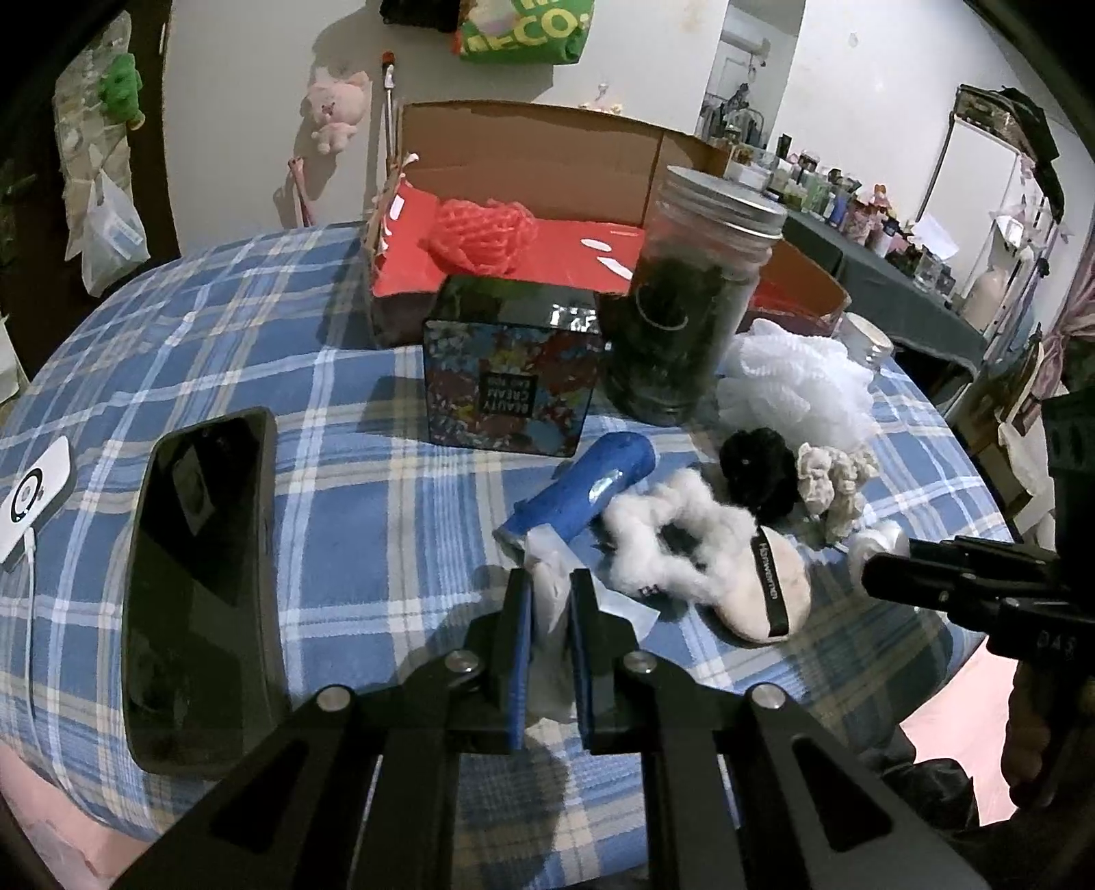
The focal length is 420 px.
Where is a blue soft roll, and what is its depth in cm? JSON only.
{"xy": [621, 459], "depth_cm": 17.3}
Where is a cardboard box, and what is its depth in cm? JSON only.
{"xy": [564, 161], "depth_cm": 36.0}
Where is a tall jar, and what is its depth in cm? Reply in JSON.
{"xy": [712, 233], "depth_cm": 13.6}
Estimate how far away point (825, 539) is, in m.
0.182
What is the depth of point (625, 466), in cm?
17.2
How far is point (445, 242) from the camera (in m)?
0.271
